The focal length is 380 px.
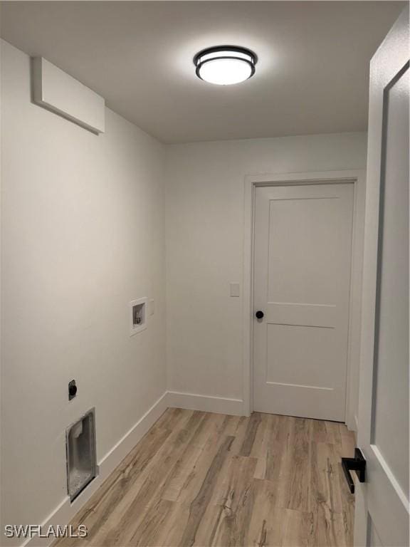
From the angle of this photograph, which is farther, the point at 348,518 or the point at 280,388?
the point at 280,388

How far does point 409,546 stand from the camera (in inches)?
30.9

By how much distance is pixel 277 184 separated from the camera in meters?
3.29

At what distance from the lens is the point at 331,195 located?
3186 mm

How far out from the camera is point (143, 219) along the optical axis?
304 cm

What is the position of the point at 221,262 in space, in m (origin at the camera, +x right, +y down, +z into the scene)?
(0.14, -0.10, 3.37)

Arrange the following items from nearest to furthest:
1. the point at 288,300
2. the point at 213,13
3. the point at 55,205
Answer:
the point at 213,13 < the point at 55,205 < the point at 288,300

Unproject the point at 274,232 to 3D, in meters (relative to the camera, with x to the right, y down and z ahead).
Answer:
(0.61, -0.36, 3.34)

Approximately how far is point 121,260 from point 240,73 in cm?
146

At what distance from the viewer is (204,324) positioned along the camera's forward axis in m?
3.48

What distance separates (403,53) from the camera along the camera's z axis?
885 millimetres

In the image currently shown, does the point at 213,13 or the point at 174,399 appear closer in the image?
the point at 213,13

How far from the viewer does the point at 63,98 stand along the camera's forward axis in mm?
1948

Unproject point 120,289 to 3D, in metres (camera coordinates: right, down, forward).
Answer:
(-0.60, 0.11, 2.70)

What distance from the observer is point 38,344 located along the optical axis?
6.18ft

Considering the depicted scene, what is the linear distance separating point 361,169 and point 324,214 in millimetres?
452

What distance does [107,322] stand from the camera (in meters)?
2.52

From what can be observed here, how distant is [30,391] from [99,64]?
64.5 inches

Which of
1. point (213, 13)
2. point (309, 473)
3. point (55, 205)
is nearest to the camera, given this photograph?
point (213, 13)

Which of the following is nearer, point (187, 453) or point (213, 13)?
point (213, 13)

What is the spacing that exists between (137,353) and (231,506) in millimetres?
1255

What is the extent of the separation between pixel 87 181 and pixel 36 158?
44 centimetres

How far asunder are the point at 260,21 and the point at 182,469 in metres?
2.64
